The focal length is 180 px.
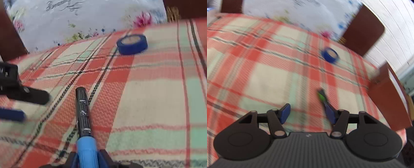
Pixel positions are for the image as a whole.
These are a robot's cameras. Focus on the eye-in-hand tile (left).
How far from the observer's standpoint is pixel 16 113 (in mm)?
205

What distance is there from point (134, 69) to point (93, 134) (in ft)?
0.416

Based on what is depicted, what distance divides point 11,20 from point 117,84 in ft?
1.623

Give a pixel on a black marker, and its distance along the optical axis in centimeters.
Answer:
[84, 114], 17.9 centimeters

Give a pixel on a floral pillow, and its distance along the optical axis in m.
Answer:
(83, 1), 0.461 m

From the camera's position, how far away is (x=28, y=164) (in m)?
0.162

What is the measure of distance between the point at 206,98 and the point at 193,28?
0.227 meters

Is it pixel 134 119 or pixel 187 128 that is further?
pixel 134 119

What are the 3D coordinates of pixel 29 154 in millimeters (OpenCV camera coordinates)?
(-79, 73, 176)

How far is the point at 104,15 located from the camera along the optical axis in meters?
0.469

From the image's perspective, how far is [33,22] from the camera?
53.2cm

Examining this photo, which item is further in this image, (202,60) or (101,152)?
(202,60)

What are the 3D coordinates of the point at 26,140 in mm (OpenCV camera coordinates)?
(-91, 64, 198)

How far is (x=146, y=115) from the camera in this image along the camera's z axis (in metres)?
0.179

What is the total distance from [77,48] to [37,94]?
0.918 feet

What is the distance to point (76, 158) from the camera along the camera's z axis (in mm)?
112

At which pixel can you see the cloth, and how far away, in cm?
(151, 104), 19.1 cm

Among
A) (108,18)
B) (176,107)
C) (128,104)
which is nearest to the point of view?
(176,107)

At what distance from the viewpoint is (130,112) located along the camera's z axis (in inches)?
7.45

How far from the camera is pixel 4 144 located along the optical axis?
203 mm
